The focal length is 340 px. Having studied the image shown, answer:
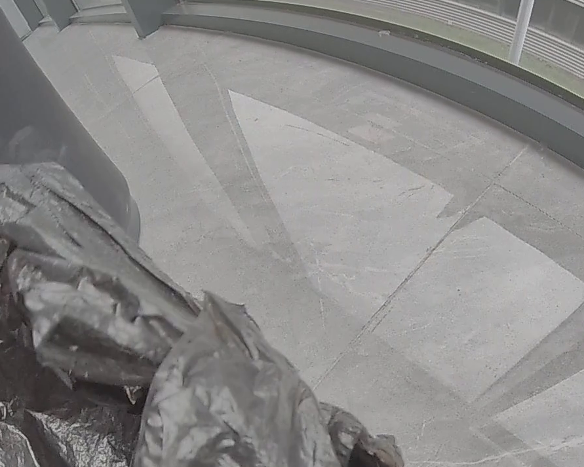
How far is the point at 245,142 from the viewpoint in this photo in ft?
1.84

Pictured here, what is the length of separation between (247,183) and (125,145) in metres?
0.32

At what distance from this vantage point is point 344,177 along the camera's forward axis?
1.525 feet

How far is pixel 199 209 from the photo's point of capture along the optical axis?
49.8 cm

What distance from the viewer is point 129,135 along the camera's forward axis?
2.257 ft

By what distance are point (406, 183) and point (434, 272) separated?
0.14 m

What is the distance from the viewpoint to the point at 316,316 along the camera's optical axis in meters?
0.35

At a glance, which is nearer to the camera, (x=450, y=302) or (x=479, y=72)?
(x=450, y=302)

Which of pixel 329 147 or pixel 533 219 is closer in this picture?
pixel 533 219

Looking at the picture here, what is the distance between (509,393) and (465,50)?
546 mm

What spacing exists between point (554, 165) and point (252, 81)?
1.810 feet

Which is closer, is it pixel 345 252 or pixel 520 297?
pixel 520 297

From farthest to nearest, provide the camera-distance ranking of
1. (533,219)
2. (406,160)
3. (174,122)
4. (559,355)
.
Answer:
1. (174,122)
2. (406,160)
3. (533,219)
4. (559,355)

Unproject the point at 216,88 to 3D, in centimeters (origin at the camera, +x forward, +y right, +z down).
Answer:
(70.2, -15.6, -28.9)

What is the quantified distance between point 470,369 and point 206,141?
0.52m

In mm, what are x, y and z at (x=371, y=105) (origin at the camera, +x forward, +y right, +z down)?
(551, 118, -210)

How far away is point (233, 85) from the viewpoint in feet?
2.27

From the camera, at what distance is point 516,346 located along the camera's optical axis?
27.6cm

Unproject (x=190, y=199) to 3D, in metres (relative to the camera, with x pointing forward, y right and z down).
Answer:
(0.516, -0.146, -0.052)

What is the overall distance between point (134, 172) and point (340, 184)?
1.194 ft

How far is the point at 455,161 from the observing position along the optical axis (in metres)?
0.44

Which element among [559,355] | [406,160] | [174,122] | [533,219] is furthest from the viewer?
[174,122]

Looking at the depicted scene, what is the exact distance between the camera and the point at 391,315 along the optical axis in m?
0.33
